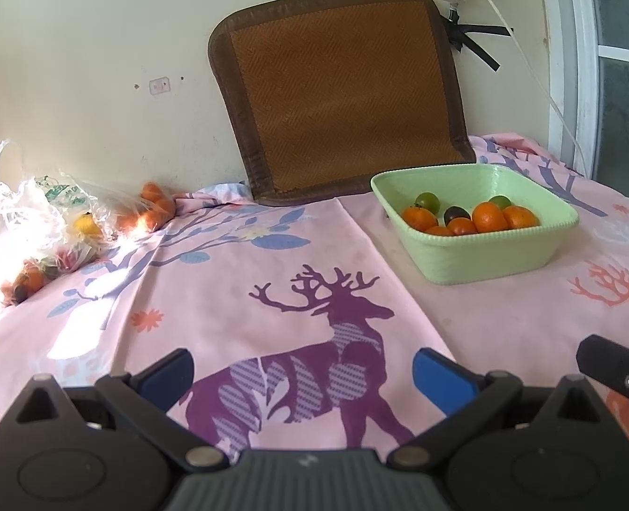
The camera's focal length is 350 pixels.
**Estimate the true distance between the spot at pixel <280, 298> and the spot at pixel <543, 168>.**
I'd say 18.4 in.

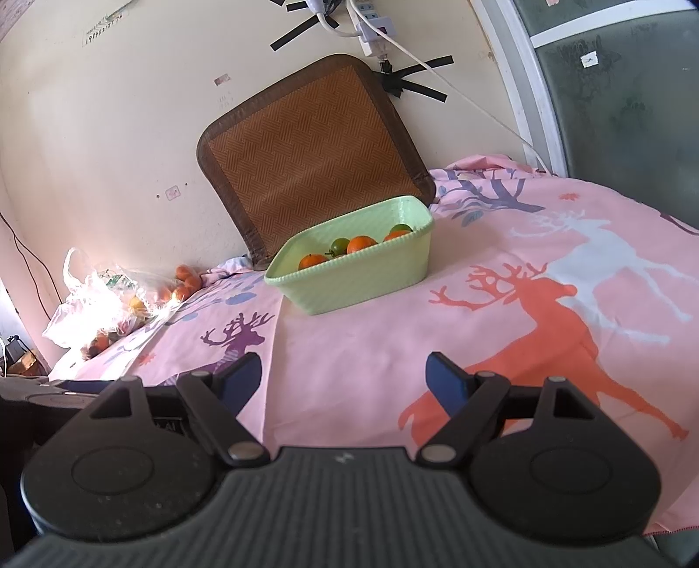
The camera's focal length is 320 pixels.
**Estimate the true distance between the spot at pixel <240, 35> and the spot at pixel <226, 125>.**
I'd say 7.7 in.

